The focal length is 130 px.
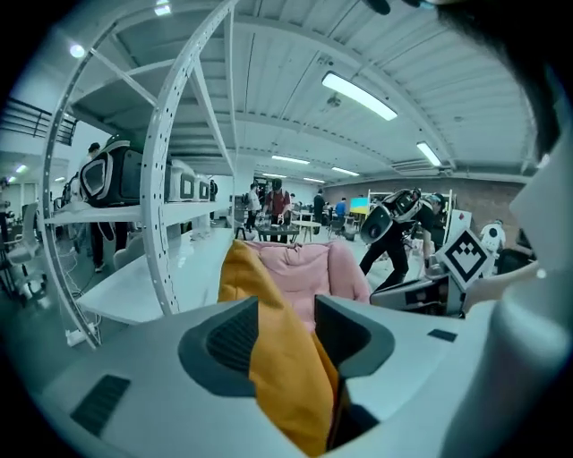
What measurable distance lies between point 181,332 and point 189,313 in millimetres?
19

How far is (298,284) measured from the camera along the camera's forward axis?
2.035ft

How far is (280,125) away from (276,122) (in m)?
0.123

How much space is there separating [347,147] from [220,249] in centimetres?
362.8

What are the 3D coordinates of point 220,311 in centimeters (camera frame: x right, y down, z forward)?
(-3.8, 4.7, 6.5)

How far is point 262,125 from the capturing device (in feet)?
8.661

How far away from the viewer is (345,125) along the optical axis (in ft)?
7.678

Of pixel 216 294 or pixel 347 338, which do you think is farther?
pixel 216 294

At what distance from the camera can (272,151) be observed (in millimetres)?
4140

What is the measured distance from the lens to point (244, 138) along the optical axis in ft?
10.792

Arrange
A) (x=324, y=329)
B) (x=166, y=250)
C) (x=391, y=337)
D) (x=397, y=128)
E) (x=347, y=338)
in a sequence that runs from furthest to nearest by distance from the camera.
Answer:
(x=397, y=128) > (x=166, y=250) > (x=324, y=329) > (x=347, y=338) > (x=391, y=337)

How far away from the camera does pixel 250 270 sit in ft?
0.669

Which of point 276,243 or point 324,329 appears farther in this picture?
point 276,243

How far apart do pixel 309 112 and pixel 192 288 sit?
3.108 meters

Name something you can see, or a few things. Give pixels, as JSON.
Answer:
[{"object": "cushion", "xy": [278, 359]}]

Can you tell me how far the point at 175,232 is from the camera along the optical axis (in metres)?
1.224

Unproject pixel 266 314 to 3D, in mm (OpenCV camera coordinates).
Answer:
(-28, 116, 166)

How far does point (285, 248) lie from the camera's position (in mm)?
660
